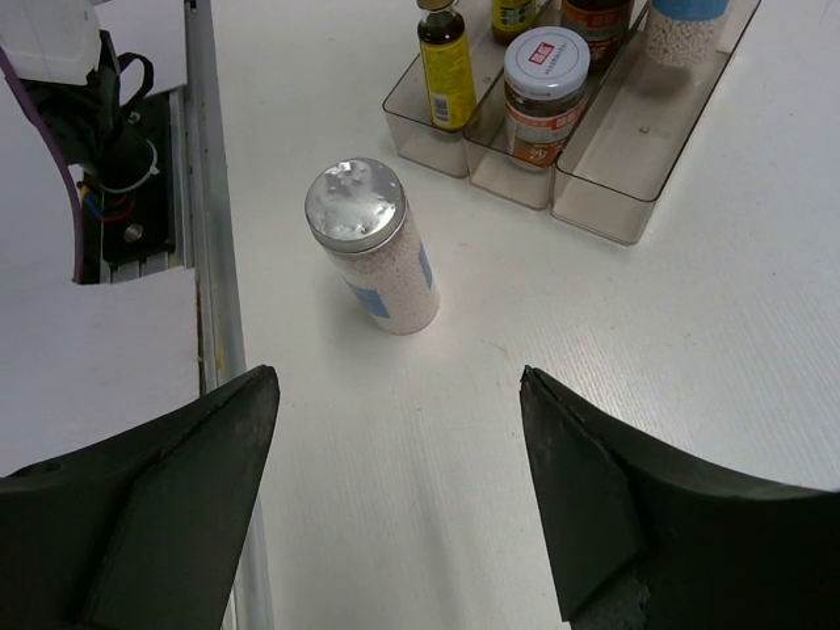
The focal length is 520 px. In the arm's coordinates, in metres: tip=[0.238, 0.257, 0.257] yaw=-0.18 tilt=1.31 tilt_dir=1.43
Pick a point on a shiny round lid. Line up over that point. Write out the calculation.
Shiny round lid: pixel (357, 197)
Going straight down, the gripper lands at: (460, 482)
Offset right in the image ≈ -0.042 m
Offset up in the image ≈ 0.138 m
Image right, in the arm's axes = (cos(yaw), sin(yaw)) = (cos(-0.18), sin(-0.18)) = (0.984, -0.179)
Image up, in the arm's axes = (-sin(yaw), cos(yaw)) = (0.179, 0.984)
Move = offset right × image right + offset up × image up = -0.042 × (0.984, -0.179) + 0.138 × (0.179, 0.984) = (-0.017, 0.143) m
Goal = tip + move = (0.238, 0.257) + (-0.017, 0.143) = (0.221, 0.400) m
Distance to move = √((-0.017)² + 0.143²) = 0.144 m
Lined up before the move (within 0.02 m)? 0.144 ≥ 0.02, so no
